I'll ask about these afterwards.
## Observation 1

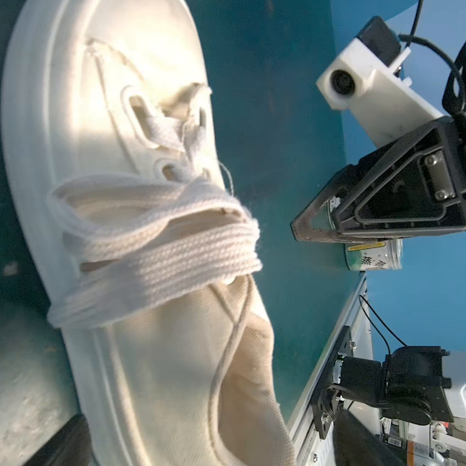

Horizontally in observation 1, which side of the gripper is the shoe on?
Left
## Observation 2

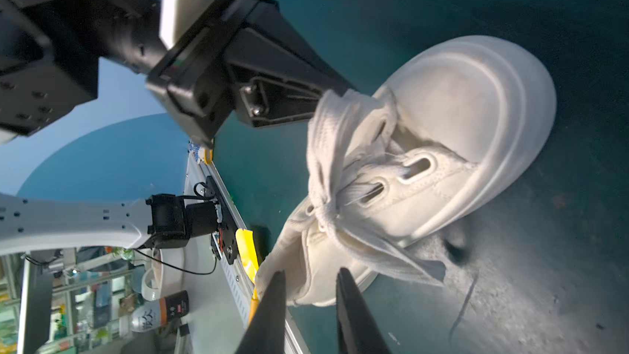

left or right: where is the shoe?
Right
